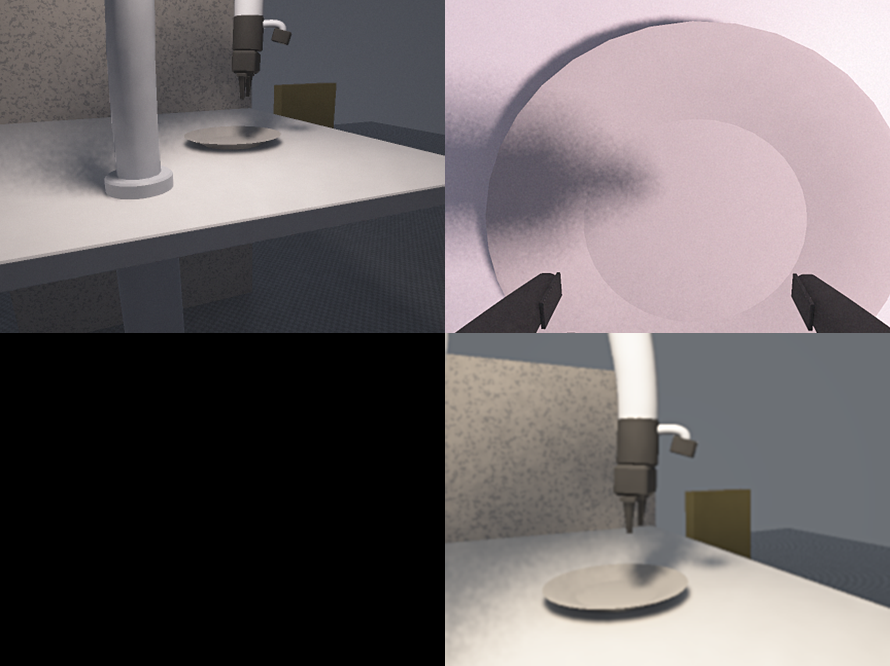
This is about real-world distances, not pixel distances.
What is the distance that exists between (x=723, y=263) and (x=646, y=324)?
0.057 m

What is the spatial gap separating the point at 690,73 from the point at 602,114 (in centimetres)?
4.4

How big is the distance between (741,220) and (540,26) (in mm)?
136

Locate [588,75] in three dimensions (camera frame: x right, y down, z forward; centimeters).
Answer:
(-3.4, -4.0, 17.5)

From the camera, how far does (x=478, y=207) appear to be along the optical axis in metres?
0.213

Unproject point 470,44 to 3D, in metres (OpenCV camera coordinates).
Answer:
(-0.092, -0.057, 0.188)

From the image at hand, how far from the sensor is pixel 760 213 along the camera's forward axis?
0.682 ft

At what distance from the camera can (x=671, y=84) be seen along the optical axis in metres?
0.182

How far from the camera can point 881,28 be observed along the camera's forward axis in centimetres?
18.4

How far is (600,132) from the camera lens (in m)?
0.191

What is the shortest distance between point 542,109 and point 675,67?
6.2 centimetres

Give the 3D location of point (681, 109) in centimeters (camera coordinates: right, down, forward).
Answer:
(0.7, -2.7, 19.0)

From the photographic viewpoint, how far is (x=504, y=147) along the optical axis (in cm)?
18.3

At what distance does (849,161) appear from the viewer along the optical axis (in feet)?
0.621

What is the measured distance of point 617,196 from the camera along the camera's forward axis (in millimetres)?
206

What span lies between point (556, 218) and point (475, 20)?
10.2 centimetres

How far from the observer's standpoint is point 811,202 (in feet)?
0.671
